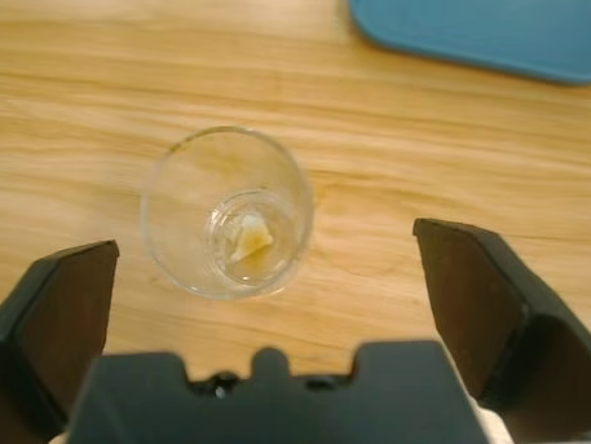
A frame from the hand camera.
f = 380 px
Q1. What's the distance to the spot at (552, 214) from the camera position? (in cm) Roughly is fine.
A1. 23 cm.

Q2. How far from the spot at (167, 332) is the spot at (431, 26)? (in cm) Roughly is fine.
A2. 25 cm.

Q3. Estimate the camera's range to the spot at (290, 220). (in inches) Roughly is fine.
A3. 9 in.

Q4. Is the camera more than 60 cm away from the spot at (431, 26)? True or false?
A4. False.

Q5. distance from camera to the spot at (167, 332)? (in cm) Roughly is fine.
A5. 23 cm.

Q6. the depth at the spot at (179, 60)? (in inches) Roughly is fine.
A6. 11 in.

